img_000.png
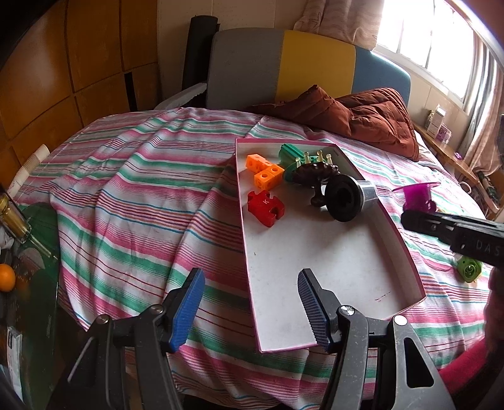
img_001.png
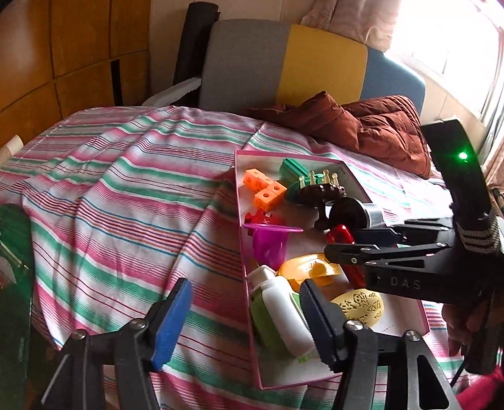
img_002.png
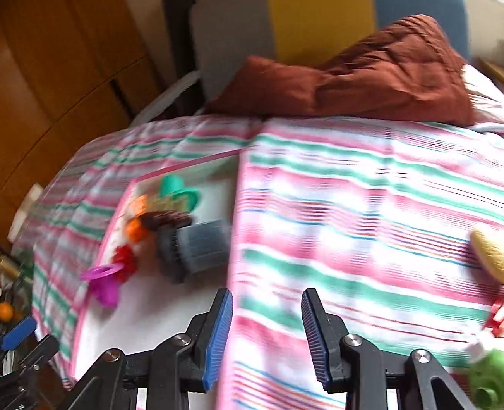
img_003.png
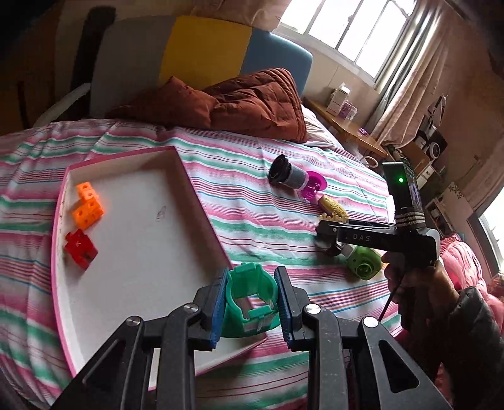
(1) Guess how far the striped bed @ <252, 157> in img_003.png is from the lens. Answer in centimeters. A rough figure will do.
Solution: Around 38 centimetres.
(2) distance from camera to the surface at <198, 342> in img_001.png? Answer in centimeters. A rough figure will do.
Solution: Around 14 centimetres.
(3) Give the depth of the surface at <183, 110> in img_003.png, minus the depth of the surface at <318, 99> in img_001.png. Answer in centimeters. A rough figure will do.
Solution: -7 centimetres.
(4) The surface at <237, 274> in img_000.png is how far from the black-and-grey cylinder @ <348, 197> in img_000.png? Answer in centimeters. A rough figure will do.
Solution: Around 15 centimetres.
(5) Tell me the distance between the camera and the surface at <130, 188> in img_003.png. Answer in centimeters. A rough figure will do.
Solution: Around 23 centimetres.
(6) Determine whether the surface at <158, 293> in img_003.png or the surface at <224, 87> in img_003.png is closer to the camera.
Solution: The surface at <158, 293> in img_003.png.
